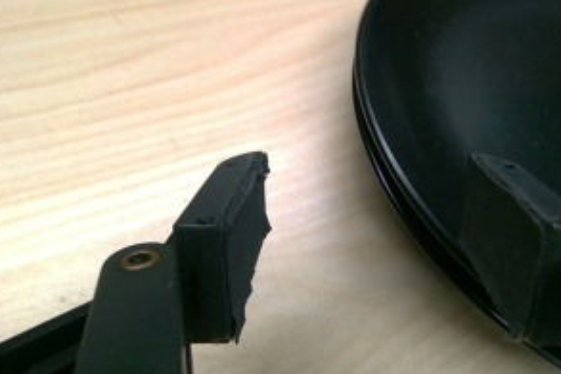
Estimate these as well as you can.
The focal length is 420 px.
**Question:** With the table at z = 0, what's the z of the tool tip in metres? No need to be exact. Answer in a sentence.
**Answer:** The fingertips are 0.04 m off the table.

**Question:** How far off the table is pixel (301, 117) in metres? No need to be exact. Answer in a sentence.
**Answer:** Measured up from the table, pixel (301, 117) is at 0.00 m.

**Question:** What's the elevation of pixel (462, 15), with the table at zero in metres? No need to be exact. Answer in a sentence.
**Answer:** Pixel (462, 15) is 0.02 m above the table.

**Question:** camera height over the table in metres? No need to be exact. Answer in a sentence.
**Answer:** The camera is 0.14 m above the table.

